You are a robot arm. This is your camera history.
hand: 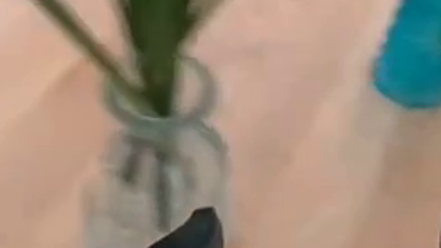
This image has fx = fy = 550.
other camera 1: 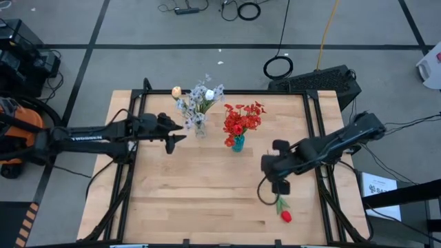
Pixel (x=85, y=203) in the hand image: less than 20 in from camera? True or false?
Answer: True
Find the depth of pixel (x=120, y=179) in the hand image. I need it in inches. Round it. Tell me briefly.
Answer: Looking through the camera, pixel (x=120, y=179) in the hand image is about 8 in away.
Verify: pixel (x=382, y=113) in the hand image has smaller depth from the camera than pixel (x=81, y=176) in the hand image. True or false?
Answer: False
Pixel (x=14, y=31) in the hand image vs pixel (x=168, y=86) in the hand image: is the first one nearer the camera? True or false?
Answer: False
